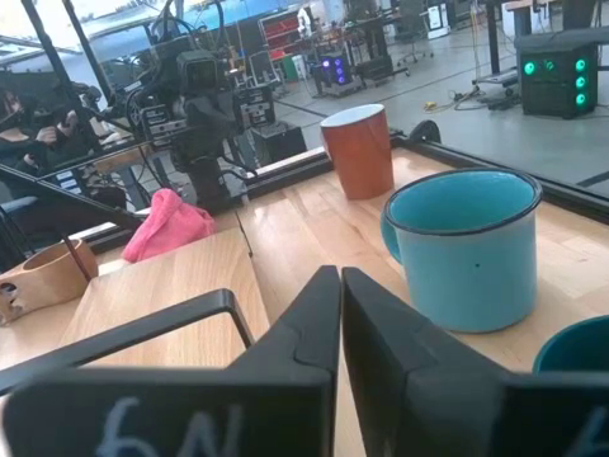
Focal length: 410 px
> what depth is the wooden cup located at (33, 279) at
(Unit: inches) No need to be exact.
22 in
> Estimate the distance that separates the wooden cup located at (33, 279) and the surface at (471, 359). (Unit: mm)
636 mm
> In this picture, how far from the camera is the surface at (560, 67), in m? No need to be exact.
3.07 m
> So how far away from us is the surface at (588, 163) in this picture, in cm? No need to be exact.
237 cm
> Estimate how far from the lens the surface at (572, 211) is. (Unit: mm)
428 mm
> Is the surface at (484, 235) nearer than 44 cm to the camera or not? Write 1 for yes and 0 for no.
1
